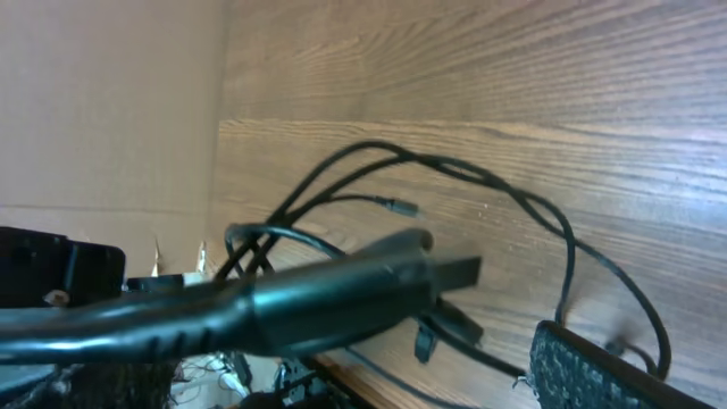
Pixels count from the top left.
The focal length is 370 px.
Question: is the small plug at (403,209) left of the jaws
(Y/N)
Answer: N

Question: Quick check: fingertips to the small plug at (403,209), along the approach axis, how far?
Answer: 33.9 cm

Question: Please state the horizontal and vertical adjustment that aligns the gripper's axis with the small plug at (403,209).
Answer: right by 5.1 cm, then down by 12.6 cm

